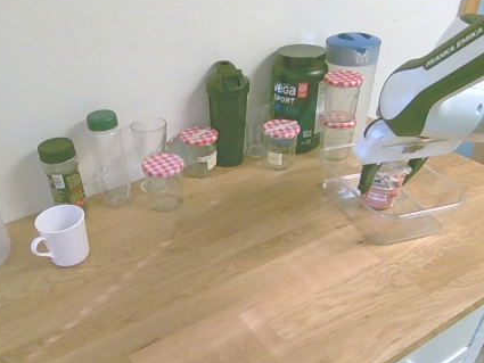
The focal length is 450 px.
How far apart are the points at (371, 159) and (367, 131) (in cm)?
6.1
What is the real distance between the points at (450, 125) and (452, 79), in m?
0.097
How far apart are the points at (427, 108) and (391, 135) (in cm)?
17.6
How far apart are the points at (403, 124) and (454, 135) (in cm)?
7.8
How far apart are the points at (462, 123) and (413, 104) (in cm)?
7.8
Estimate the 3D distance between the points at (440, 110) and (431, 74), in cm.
5.4
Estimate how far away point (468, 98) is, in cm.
57.0
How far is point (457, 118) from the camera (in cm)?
57.9
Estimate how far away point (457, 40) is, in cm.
50.2
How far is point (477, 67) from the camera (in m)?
0.475
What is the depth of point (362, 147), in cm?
75.7
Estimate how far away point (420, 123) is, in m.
0.582
